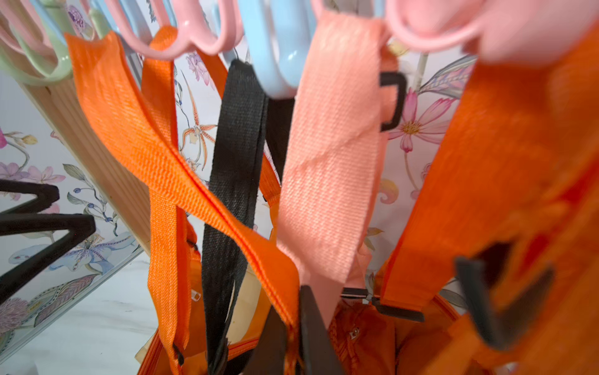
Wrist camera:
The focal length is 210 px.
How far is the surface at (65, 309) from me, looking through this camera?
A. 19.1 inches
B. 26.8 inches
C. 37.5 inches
A.
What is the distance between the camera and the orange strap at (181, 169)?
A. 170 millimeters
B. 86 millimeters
B.
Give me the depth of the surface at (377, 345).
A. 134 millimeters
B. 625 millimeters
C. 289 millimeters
C.
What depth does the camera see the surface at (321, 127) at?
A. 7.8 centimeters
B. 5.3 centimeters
A.
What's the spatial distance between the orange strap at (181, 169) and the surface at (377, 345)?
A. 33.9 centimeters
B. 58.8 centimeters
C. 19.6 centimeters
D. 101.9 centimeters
A.
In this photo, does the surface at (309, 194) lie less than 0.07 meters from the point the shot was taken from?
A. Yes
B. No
B.
